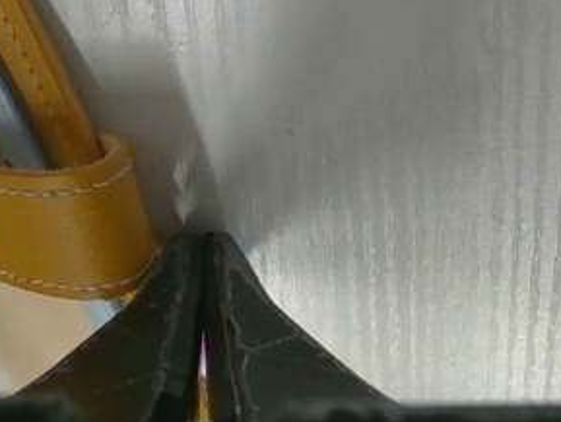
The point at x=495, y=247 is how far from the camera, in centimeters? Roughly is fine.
14 cm
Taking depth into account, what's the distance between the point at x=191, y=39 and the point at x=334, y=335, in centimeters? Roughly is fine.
7 cm
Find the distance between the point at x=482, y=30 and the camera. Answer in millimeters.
114 mm
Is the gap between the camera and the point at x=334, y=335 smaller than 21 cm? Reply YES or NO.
YES
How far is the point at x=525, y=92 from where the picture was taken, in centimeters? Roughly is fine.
12 cm
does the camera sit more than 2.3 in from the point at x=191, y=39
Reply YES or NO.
YES
